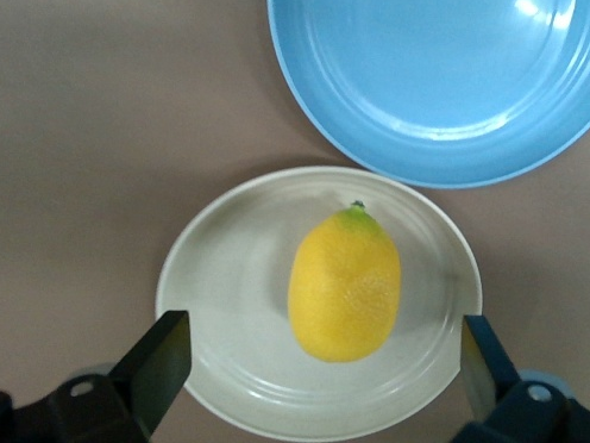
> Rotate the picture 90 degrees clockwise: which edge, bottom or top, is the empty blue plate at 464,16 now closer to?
Bottom
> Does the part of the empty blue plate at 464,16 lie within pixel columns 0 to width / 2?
No
